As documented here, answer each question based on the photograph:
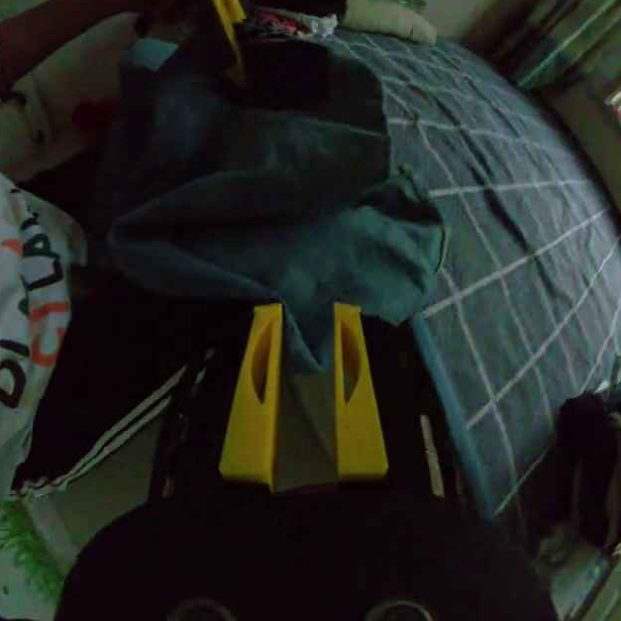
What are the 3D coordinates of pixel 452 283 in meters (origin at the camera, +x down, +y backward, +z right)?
(-0.048, -0.457, 0.252)

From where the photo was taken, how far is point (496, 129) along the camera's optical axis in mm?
748

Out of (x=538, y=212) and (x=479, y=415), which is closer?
(x=479, y=415)

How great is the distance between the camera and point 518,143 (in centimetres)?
78.8

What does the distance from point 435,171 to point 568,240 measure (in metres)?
0.664

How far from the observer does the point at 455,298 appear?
45.1cm

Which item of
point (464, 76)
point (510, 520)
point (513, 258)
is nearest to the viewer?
point (510, 520)

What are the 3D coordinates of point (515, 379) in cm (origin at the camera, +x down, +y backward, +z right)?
(13.8, -45.6, 40.8)

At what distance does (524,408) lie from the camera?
0.448 metres

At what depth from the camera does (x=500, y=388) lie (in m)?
0.439

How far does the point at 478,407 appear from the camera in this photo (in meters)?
0.414

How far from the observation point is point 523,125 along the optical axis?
2.953 ft

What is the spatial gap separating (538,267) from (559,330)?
0.174 metres

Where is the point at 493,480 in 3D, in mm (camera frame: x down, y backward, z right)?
(312, -387, 332)

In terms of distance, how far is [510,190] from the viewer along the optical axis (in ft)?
2.079

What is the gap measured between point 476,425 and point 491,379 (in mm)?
91

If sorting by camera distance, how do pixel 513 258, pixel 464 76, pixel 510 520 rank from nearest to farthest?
pixel 510 520 < pixel 513 258 < pixel 464 76

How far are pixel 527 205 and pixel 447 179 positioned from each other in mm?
367

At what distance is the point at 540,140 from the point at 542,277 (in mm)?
984

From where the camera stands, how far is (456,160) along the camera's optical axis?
57.4 cm

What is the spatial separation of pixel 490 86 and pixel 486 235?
44.49 inches

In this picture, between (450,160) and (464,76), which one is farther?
(464,76)
